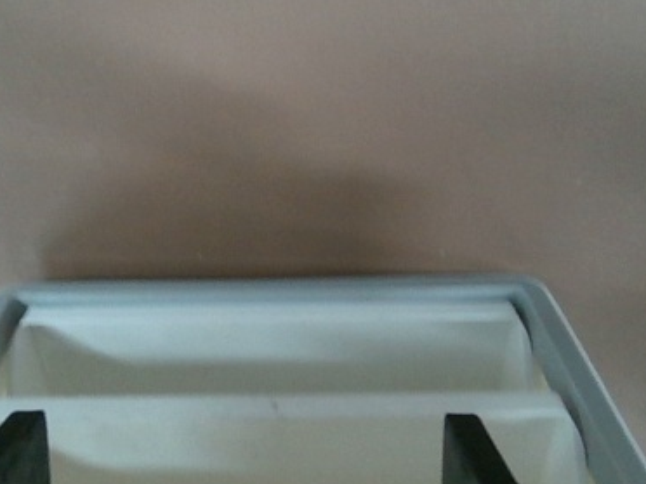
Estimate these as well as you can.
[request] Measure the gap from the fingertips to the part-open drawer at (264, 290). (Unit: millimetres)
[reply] About 181 millimeters
